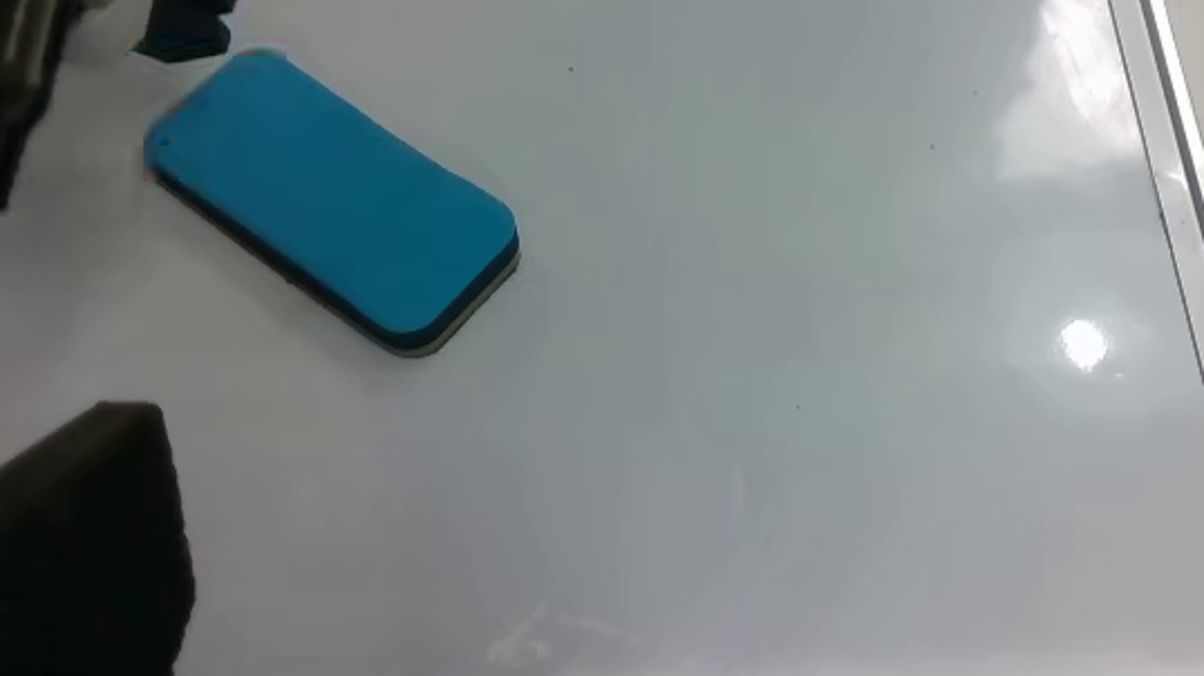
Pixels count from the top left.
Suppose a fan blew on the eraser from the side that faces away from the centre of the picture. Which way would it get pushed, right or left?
Right.

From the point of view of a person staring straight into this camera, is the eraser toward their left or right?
Right.

